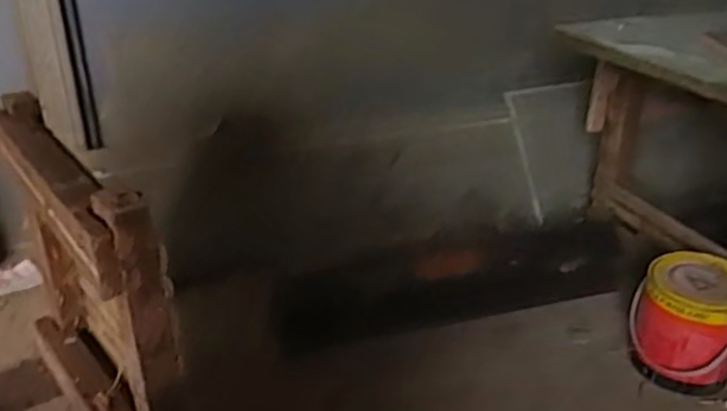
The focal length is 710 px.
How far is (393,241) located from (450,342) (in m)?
0.380

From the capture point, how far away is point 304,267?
126.1 centimetres

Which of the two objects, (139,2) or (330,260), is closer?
(330,260)

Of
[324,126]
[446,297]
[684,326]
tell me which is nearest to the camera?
[684,326]

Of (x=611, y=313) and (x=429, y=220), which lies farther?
(x=429, y=220)

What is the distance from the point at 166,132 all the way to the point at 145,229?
0.998 metres

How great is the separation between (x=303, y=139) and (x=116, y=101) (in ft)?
1.389

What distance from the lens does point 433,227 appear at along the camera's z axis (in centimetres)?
150.8

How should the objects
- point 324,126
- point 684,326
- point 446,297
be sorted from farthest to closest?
point 324,126
point 446,297
point 684,326

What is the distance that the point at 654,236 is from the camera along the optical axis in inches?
52.85

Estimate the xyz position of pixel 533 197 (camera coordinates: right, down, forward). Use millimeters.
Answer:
(384, -17, 1595)

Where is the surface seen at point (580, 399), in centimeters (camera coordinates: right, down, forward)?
(33.4, 29.8, 107.8)

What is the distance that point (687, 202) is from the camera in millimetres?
1656

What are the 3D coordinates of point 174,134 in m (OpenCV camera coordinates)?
(-0.416, -0.156, 1.576)

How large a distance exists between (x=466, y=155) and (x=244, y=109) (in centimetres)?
49.4

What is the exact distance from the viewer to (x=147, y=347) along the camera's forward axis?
684 mm

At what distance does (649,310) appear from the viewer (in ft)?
3.475

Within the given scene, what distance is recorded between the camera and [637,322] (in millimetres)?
1086

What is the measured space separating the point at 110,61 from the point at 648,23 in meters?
1.115

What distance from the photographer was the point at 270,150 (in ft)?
4.953

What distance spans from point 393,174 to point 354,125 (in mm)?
132

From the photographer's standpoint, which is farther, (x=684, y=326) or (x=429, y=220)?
(x=429, y=220)

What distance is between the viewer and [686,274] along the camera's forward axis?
43.38 inches
